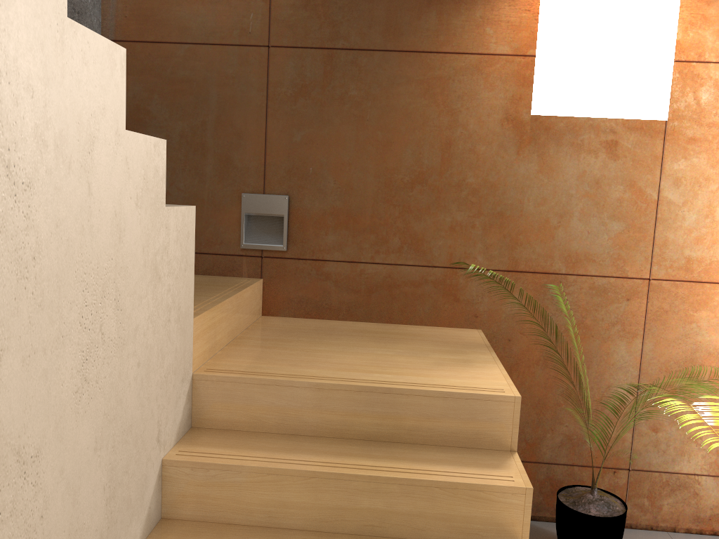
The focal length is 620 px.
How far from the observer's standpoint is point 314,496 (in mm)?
1766

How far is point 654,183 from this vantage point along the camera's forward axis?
2808 mm

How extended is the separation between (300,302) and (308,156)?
691 mm

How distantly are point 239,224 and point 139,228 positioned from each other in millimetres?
1425

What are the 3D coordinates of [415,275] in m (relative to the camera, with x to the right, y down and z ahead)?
(0.26, 0.03, 2.93)

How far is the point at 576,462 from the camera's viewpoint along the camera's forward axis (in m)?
2.98

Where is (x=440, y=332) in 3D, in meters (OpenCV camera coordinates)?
(0.37, 0.29, 2.83)

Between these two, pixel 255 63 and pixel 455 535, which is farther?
pixel 255 63

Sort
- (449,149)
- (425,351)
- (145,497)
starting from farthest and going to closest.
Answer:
(449,149)
(425,351)
(145,497)

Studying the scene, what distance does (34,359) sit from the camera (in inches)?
44.1

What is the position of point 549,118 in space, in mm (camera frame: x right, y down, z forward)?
(857, -679, 2809)

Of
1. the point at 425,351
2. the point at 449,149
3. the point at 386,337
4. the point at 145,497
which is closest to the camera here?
the point at 145,497

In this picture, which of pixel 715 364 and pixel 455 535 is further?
pixel 715 364

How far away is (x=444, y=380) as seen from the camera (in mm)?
2083

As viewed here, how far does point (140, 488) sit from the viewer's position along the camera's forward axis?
164 cm

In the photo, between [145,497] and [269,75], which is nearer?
[145,497]

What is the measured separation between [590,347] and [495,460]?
48.8 inches

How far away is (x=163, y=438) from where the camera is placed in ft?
5.86

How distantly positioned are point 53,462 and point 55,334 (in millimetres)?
251

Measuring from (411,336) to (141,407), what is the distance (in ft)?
4.45

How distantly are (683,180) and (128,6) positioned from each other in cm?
265

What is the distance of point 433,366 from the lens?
2.24m

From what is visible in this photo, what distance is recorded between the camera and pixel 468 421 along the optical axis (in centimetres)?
197
